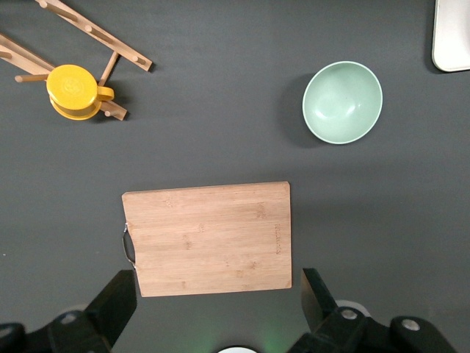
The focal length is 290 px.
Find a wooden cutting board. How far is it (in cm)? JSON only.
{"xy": [209, 239], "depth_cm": 58.3}
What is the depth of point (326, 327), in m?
0.098
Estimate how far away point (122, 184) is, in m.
0.566
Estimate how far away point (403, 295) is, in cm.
63.4
